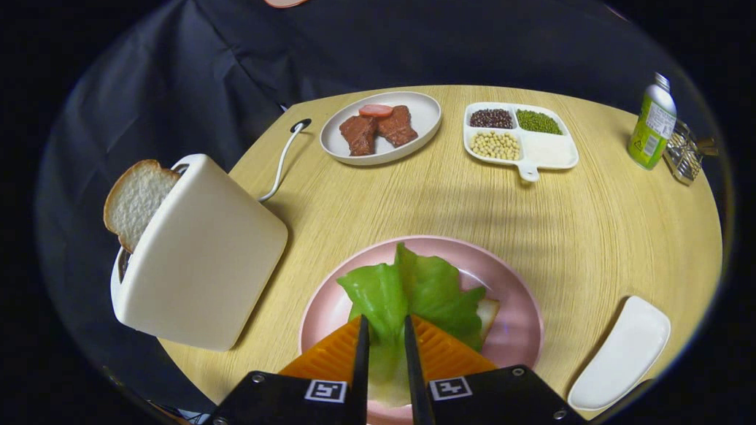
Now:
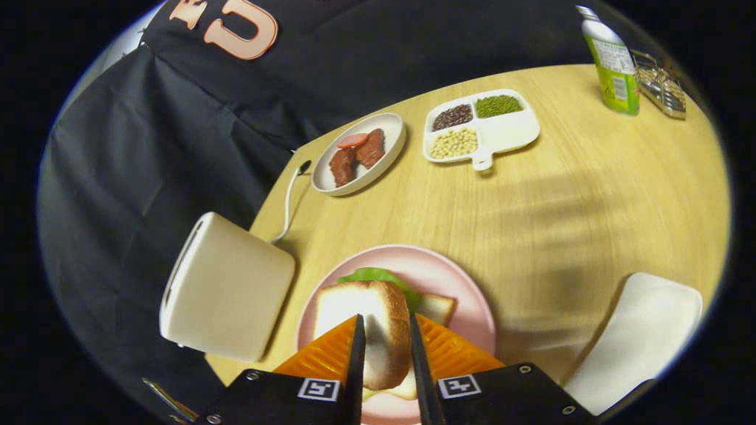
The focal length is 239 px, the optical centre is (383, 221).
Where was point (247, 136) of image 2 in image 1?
[240, 83]
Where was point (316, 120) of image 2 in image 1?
[316, 82]
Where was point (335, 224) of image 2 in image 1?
[344, 196]
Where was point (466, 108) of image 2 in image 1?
[507, 114]
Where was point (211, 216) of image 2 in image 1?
[201, 159]
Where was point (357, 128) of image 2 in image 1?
[376, 99]
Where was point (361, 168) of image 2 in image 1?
[382, 141]
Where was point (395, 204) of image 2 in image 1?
[424, 189]
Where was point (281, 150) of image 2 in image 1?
[270, 103]
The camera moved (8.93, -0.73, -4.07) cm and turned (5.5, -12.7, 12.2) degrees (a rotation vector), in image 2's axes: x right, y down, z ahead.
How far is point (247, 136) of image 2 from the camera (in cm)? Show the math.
In image 1: (240, 83)
Lens distortion: too large to triangulate
Depth by eye ≈ 86.3 cm
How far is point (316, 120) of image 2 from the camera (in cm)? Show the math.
In image 1: (316, 82)
Lens distortion: too large to triangulate
Depth by eye ≈ 83.7 cm
